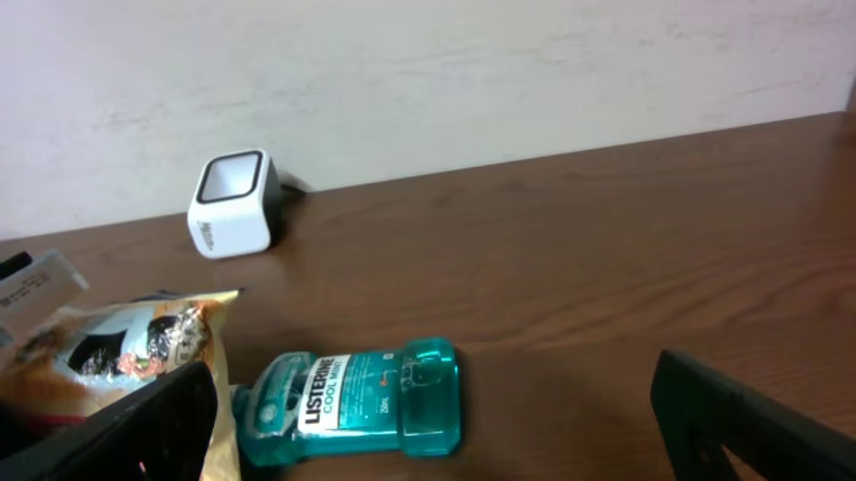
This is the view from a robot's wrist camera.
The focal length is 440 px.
Would pushing the white cube-shaped scanner toward the teal plastic mouthwash bottle at (x=369, y=401) send it rightward in this image?
=> yes
If the photo were flipped upside down, which of the teal plastic mouthwash bottle at (x=369, y=401) or the white cube-shaped scanner would end up nearer the top edge?
=> the teal plastic mouthwash bottle
To set a cup down right next to the white cube-shaped scanner, which side of the image should it go on, right or left?
=> left
If the robot must leave behind whichever item appears nearer the top of the photo, which of the teal plastic mouthwash bottle at (x=369, y=401) or the white cube-shaped scanner does it take?
=> the teal plastic mouthwash bottle
Would it be a mistake to say the white cube-shaped scanner is farther from the camera than the teal plastic mouthwash bottle at (x=369, y=401)?
=> no
In the OpenGL convention, where the camera looks down the negative z axis, which object has the more negative z value, the white cube-shaped scanner or the teal plastic mouthwash bottle at (x=369, y=401)?
=> the white cube-shaped scanner
